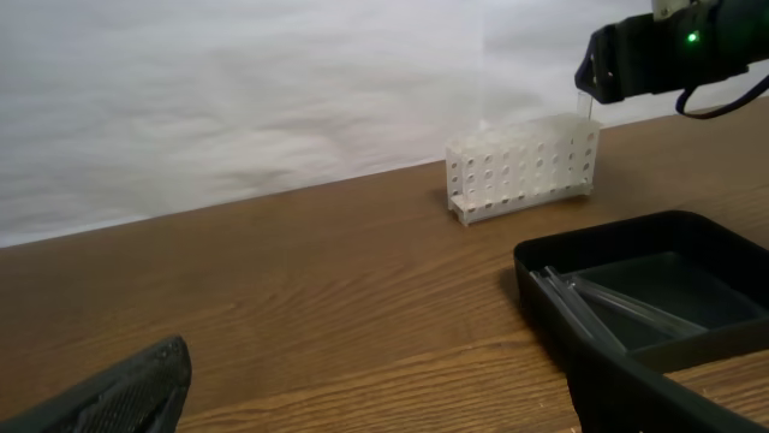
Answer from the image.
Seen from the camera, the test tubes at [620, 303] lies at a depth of thirty-three centimetres.
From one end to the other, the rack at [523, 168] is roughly nineteen centimetres.
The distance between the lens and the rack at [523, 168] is forty-seven centimetres.
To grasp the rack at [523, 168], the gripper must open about eleven centimetres.
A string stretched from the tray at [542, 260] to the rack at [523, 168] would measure fourteen centimetres.
